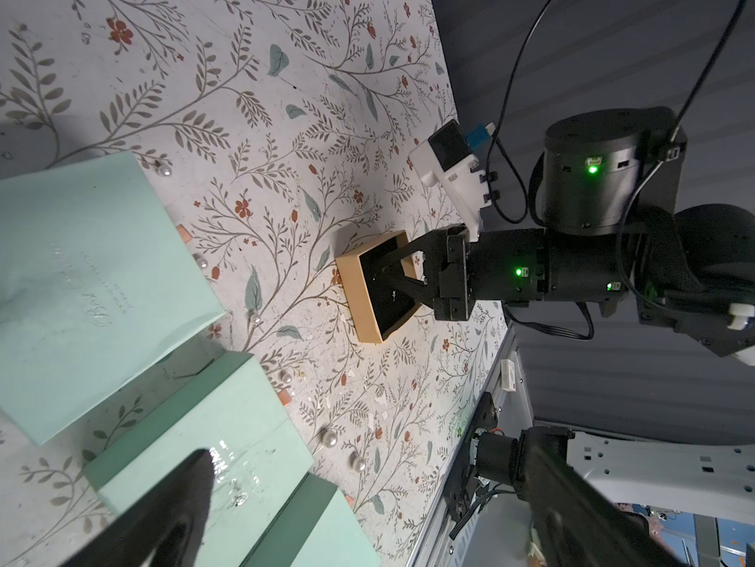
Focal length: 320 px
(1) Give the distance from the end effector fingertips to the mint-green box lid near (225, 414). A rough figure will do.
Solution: 5 inches.
